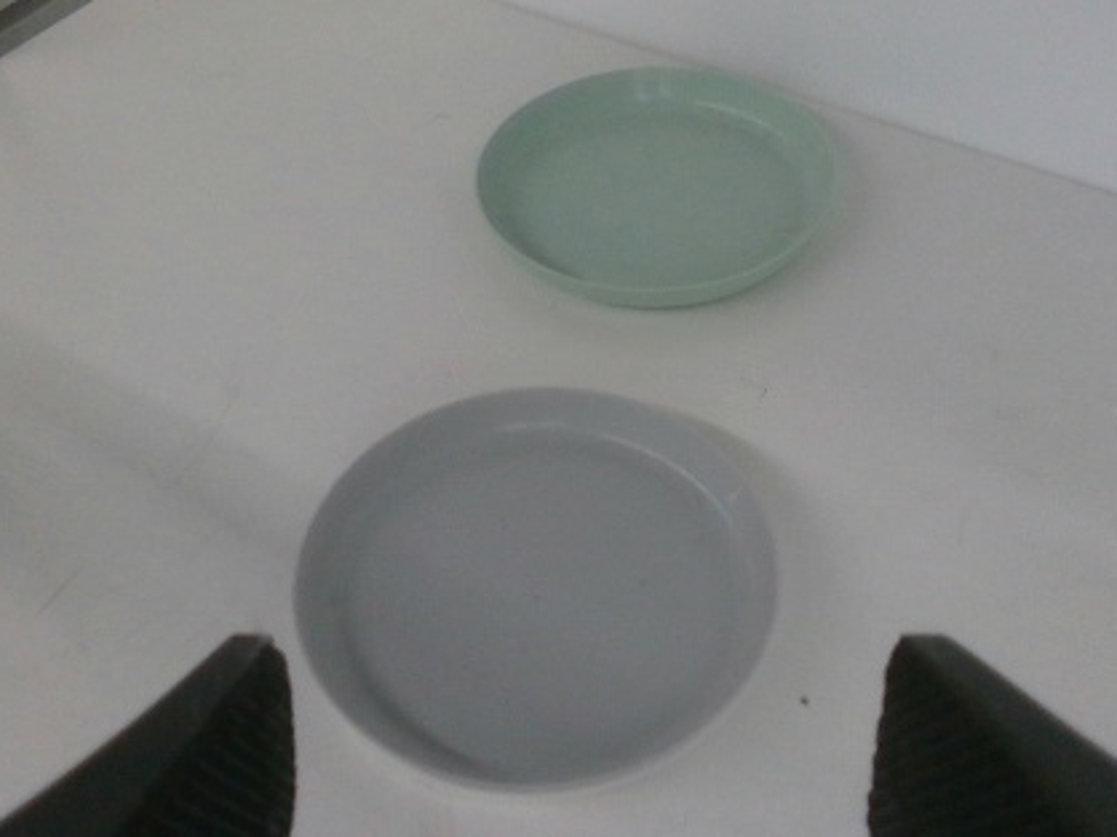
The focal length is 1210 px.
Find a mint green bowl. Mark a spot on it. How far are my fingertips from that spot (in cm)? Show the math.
Where the fingertips would meet: at (594, 714), depth ~ 11.9 cm
Mint green bowl: at (661, 167), depth ~ 63.2 cm
Ahead = object depth - fingertip depth = 63.2 - 11.9 = 51.3 cm
Right of the fingertips ~ 6.3 cm
Down from the fingertips ~ -14.9 cm
Total distance = sqrt(ahead**2 + right**2 + down**2) = sqrt(51.3**2 + 6.3**2 + (-14.9)**2) = 53.8 cm
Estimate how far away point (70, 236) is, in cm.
64.7
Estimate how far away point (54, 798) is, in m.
0.08
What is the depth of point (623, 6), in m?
0.73
